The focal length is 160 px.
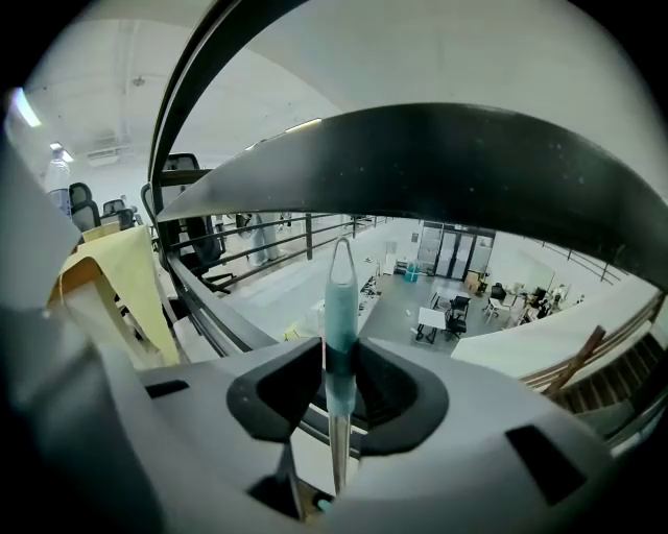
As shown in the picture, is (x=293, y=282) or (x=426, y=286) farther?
(x=426, y=286)

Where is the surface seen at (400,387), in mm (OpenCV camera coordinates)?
(31, 60, 62)

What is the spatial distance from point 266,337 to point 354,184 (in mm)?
207

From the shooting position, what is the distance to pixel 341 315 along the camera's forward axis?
0.312 feet

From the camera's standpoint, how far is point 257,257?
73.84 inches

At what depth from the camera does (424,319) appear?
354.1 centimetres

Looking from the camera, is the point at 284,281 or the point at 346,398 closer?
the point at 346,398

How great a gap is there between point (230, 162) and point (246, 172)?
0.058 ft

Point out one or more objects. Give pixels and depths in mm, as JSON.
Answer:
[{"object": "broom", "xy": [341, 314], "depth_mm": 95}]

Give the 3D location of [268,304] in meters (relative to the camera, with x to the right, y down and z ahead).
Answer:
(-0.502, 0.299, 1.089)

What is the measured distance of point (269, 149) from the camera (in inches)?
1.99

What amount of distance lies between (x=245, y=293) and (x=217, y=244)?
0.464 meters

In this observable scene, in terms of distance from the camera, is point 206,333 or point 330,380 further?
point 206,333

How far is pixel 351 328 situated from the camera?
0.097 m

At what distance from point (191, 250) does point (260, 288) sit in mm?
621

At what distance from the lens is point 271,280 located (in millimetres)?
1403

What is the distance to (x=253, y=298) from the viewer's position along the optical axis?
3.712 ft

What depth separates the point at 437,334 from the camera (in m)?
3.605
